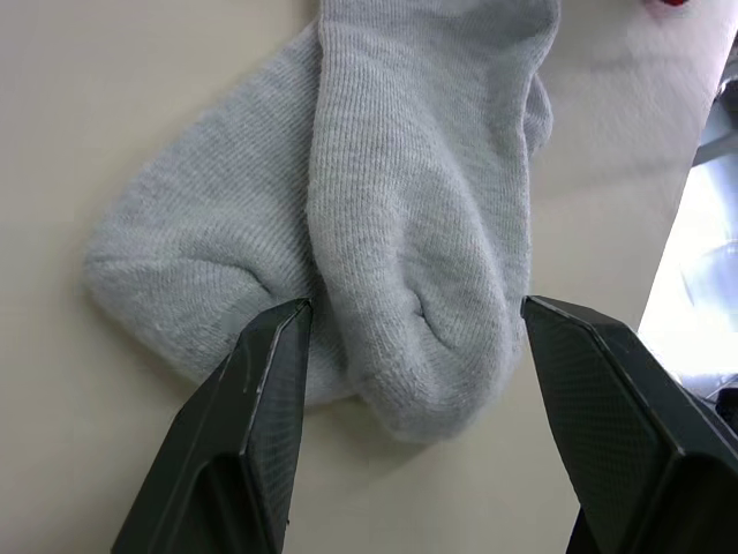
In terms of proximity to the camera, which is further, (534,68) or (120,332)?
(534,68)

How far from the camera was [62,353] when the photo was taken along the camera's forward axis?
0.261ft

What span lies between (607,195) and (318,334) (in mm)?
144

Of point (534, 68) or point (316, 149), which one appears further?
point (534, 68)

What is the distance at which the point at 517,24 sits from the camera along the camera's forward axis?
0.493 ft

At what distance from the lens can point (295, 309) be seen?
0.087m

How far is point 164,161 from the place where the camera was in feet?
0.289

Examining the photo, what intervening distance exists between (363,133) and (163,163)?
0.043 metres

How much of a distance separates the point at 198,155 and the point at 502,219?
0.080 metres

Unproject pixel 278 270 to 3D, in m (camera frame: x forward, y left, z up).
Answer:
(0.091, 0.018, 0.001)

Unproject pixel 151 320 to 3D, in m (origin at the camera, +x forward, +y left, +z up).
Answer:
(0.080, 0.039, -0.008)

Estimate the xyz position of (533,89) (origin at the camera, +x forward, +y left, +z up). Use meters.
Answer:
(0.156, -0.057, 0.065)

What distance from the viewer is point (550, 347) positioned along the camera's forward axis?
87 mm

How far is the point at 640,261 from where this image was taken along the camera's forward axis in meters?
0.183

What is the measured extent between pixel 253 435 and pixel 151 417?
1.29 inches

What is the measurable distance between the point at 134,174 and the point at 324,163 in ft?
0.126

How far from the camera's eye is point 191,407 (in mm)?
64

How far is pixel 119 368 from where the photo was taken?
0.270 ft

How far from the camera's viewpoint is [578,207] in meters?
0.169

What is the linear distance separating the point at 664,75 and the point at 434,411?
24.5 cm

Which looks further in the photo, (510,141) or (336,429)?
(510,141)
